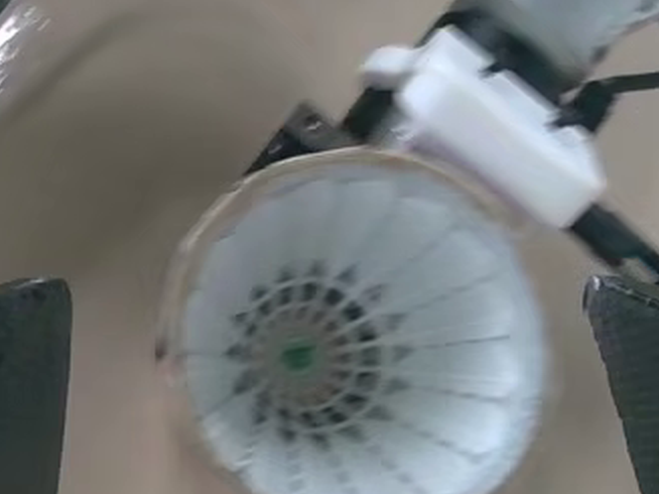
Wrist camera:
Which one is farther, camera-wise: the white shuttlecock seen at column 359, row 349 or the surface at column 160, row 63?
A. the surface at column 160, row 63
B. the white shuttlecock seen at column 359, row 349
A
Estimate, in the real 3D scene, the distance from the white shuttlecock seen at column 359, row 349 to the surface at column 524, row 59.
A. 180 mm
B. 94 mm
B
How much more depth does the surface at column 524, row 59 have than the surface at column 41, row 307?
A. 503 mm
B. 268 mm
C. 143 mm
C
